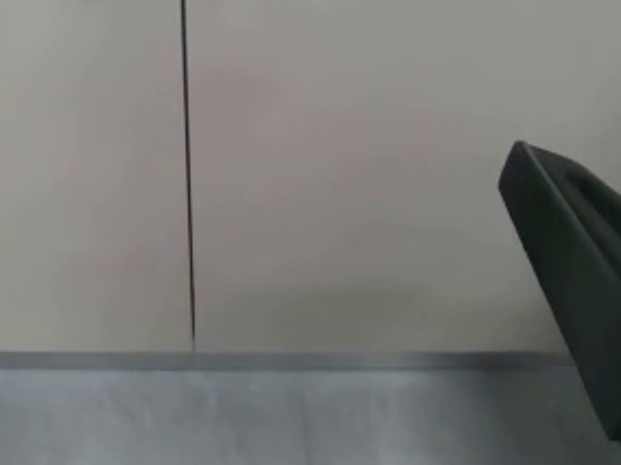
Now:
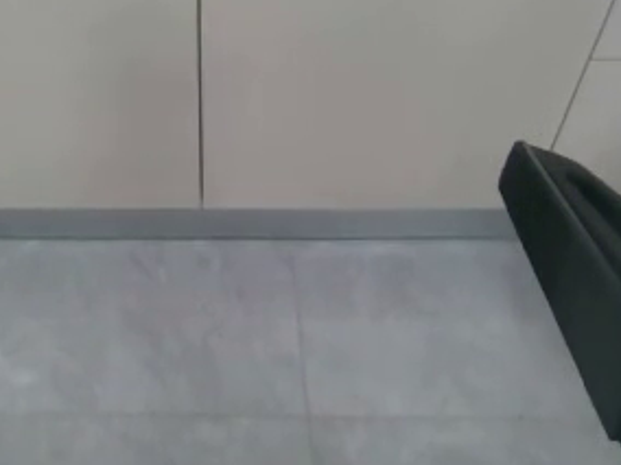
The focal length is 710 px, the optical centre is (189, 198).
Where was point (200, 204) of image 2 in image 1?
[192, 347]
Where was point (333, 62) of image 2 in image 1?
[361, 206]
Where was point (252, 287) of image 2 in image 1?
[255, 436]
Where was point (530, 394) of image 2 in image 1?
out of view
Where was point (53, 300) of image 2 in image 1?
[16, 453]
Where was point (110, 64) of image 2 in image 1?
[75, 207]
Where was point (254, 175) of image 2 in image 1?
[259, 320]
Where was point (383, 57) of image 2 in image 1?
[425, 201]
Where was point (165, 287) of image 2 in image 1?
[150, 435]
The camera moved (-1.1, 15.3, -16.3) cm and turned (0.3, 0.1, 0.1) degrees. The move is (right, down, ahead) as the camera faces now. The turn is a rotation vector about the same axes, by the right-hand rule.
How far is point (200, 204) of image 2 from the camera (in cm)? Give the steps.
Same point in image 1: (192, 347)
Lens distortion: small
Corrected for the turn = (192, 347) rotated by (-0.3, -0.1, -0.1) degrees = (191, 351)
Shift in y = 351 - 204 = 147 px
Pixels from centre = 351 - 198 = 153 px
Depth = (focal length * move down - pixels from centre * move ahead) / shift = (710 * 15.3 - 153 * (-16.3)) / 147 = (10863 - (-2493.9)) / 147 = 13356.9 / 147 = 90.9 cm
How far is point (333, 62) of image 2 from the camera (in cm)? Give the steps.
Same point in image 1: (361, 206)
Lens distortion: small
Corrected for the turn = (361, 206) rotated by (-0.3, -0.1, -0.1) degrees = (360, 209)
Shift in y = 209 - 62 = 147 px
Pixels from centre = 209 - 198 = 11 px
Depth = (focal length * move down - pixels from centre * move ahead) / shift = (710 * 15.3 - 11 * (-16.3)) / 147 = (10863 - (-179.3)) / 147 = 11042.3 / 147 = 75.1 cm
